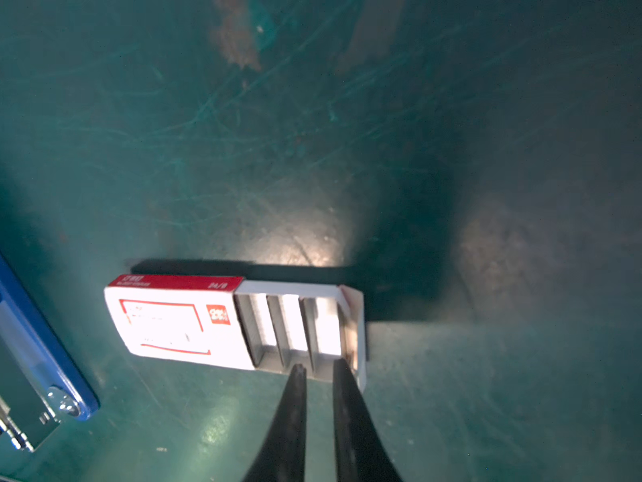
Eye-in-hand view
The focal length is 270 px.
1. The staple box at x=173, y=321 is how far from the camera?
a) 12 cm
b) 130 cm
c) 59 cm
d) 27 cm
a)
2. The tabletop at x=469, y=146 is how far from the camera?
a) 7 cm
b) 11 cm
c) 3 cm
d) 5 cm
a)
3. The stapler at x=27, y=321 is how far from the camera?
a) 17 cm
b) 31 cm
a)
